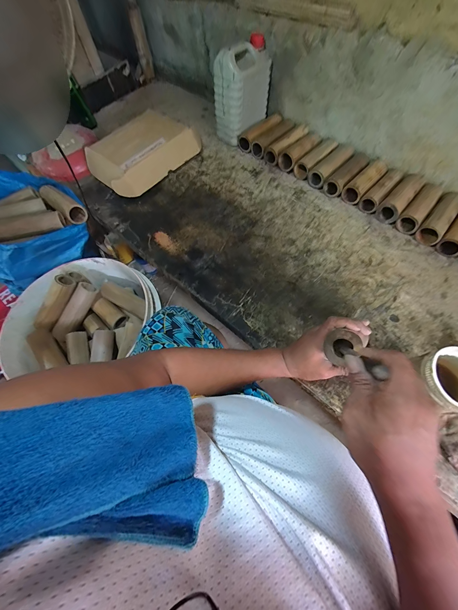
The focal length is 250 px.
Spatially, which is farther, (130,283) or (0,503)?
(130,283)

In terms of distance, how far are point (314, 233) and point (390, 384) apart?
53.7cm

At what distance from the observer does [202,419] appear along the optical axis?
34.0 cm

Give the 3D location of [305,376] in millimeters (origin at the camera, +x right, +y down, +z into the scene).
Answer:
(130, 122, 425)

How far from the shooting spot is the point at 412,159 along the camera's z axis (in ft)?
2.318

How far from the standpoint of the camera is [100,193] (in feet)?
2.657

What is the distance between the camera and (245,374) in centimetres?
43.6

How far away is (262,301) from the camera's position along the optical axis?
587mm

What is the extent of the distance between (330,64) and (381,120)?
0.703ft

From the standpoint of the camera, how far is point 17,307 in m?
0.690

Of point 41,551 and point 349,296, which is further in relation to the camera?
point 349,296

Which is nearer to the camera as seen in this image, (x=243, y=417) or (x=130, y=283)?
(x=243, y=417)

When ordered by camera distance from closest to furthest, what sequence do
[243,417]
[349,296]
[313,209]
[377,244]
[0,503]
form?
[0,503]
[243,417]
[349,296]
[377,244]
[313,209]

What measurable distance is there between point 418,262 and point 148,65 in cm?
130.4

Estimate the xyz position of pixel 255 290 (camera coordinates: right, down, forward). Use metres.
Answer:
(0.064, -0.034, 0.600)

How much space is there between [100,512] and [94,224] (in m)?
1.203

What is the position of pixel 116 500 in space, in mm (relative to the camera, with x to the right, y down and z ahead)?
(-78, 136, 174)

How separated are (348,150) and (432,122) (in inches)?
8.22

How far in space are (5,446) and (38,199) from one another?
2.578ft

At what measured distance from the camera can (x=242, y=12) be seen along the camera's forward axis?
2.483ft

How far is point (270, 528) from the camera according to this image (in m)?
0.221

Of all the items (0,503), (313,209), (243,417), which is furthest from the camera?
(313,209)

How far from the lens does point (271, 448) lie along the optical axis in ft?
0.972
